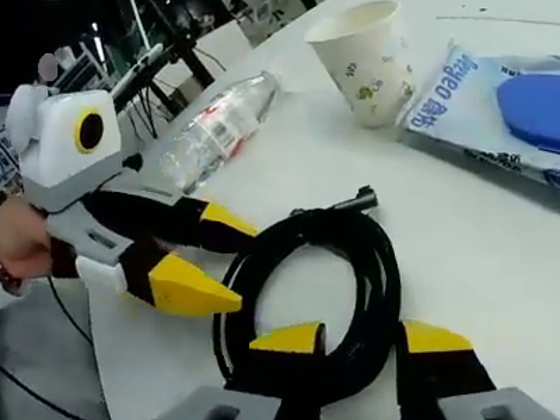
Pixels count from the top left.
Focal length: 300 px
The real-world distance between point <485, 303> and point <284, 347> is approximately nine centimetres.
The real-world distance between point <401, 210> and point <361, 310> is approximately six centimetres.
The real-world distance between point <531, 81> and point <423, 184> is approximately eleven centimetres.
Of point <531, 81> and point <284, 347>, the one farther from the camera is point <531, 81>.
Point <423, 184> lies at roughly fifteen centimetres from the camera.
